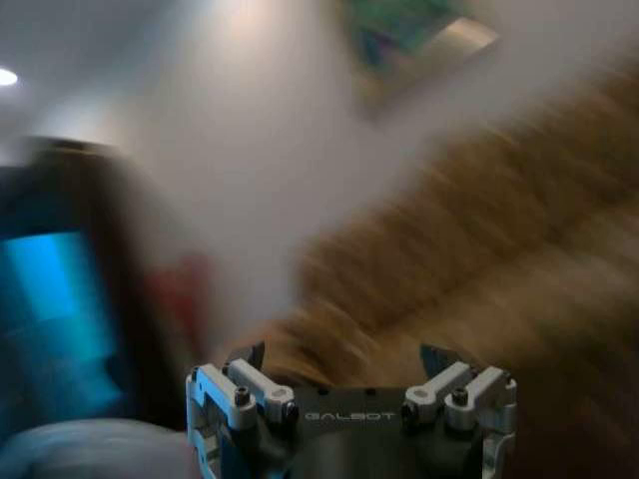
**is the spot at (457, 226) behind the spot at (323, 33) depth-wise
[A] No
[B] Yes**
A

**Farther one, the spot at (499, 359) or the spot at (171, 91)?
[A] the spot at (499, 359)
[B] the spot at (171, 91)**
B

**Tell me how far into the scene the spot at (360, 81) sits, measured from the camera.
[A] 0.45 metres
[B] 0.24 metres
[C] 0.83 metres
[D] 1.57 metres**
D

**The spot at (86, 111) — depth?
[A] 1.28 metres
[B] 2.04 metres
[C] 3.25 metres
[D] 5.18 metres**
B

